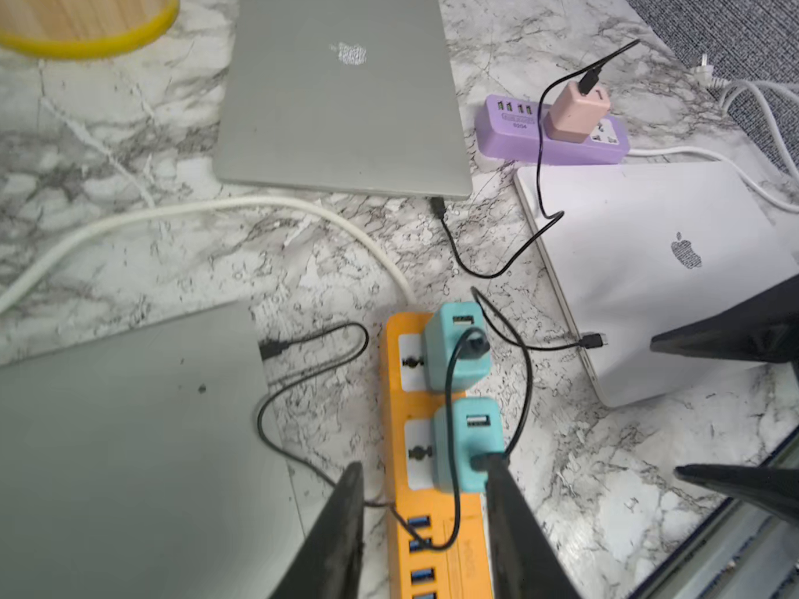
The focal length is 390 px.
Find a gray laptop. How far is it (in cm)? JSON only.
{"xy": [341, 109], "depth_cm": 34.5}
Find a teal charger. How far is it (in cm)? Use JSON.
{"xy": [477, 416], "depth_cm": 19.1}
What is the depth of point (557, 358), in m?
0.303
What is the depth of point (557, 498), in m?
0.258
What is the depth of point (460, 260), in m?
0.318
